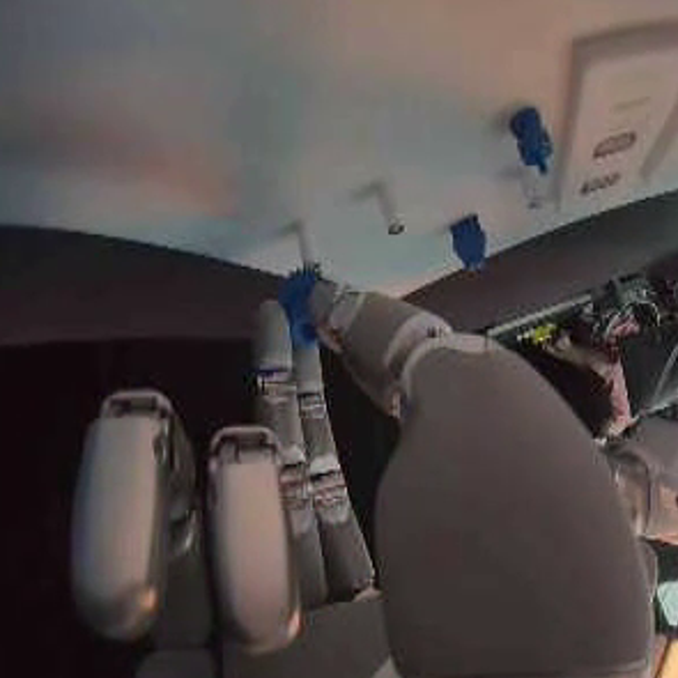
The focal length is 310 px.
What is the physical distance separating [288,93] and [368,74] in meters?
0.024

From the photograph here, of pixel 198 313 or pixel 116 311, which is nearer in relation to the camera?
pixel 116 311

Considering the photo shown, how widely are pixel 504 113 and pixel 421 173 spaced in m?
0.043

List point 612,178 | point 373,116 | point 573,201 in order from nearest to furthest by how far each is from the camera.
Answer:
point 373,116, point 612,178, point 573,201

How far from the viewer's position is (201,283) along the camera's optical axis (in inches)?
6.61

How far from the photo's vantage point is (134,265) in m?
0.130

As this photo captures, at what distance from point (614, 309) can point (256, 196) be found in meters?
1.383

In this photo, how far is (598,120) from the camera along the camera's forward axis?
9.3cm

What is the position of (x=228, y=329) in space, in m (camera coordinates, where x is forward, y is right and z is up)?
(0.240, -0.087, 0.008)

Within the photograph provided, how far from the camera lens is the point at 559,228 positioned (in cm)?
21.1

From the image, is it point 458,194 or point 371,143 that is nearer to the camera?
point 371,143

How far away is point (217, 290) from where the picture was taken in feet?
0.598

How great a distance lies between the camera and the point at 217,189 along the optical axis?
0.111 meters

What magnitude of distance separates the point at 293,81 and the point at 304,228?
0.073 metres

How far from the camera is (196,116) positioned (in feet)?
0.263

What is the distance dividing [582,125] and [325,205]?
0.116 metres

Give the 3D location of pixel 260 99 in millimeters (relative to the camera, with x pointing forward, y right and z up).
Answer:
(84, -24, 57)

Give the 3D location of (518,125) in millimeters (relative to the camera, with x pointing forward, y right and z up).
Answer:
(106, 69, 74)

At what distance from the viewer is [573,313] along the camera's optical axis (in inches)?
52.95

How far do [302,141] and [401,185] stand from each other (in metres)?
0.055

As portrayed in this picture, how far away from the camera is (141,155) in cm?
8.3

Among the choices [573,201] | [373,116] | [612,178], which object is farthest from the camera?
[573,201]
